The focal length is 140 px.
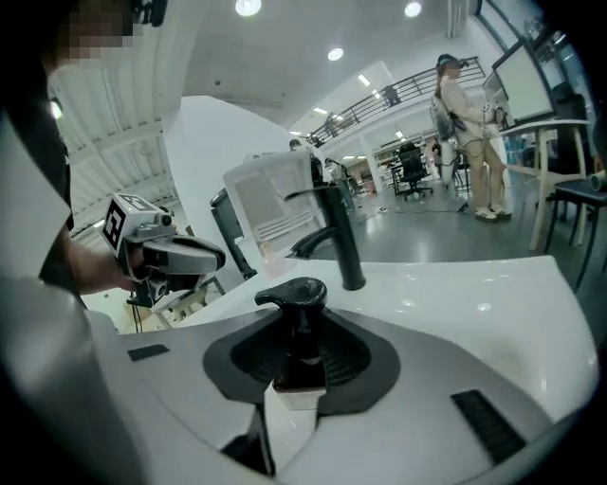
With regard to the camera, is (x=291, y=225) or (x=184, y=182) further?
(x=184, y=182)

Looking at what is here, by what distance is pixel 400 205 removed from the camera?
7.917 ft

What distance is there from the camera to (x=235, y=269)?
153.2cm

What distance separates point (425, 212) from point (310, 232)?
1847 mm

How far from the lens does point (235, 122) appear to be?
240.9cm

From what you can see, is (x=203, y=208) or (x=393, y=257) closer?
(x=393, y=257)

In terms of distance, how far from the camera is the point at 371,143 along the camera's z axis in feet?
17.094

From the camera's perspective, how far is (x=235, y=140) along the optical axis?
2344mm

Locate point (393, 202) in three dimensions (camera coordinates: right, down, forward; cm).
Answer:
(196.9, -77.8, 282.7)

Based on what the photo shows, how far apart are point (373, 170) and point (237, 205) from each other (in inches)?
233.03

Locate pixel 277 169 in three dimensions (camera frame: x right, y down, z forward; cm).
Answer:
(-12.8, -33.3, 65.3)

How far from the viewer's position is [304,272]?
0.388m

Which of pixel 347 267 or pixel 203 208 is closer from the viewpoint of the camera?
pixel 347 267

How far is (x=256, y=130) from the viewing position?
9.112 feet

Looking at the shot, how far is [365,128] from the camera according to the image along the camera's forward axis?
455.7cm

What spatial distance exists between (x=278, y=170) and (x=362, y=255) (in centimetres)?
111.6

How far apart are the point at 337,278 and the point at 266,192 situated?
55.5 centimetres
